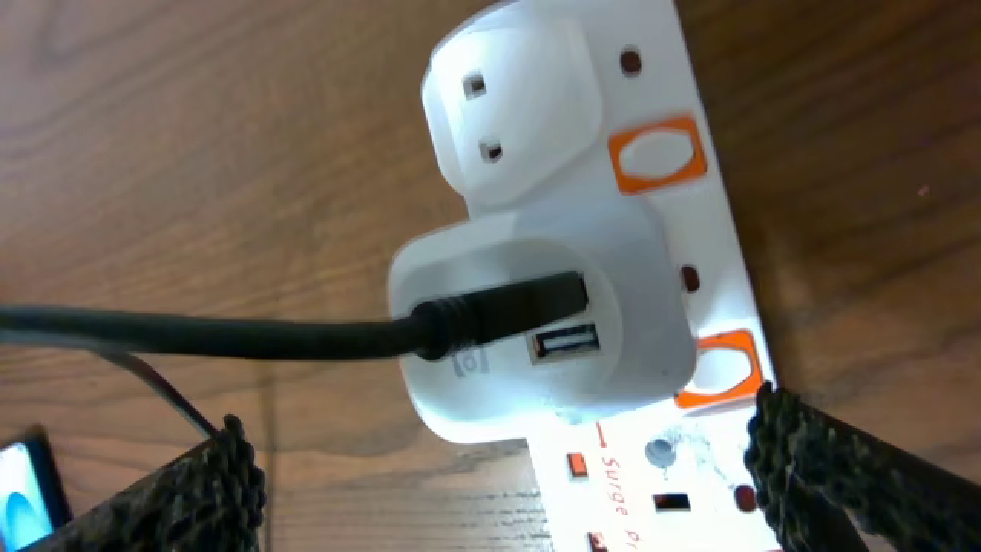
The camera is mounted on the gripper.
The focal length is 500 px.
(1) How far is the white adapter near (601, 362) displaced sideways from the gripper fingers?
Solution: 22 mm to the right
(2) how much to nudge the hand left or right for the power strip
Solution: 26 mm to the right
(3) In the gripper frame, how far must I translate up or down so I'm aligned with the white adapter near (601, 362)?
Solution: 16 mm up
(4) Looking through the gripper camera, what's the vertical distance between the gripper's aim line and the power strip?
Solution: 57 mm up
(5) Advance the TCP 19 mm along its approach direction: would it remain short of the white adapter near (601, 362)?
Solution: No
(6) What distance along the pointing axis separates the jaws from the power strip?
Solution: 55 mm
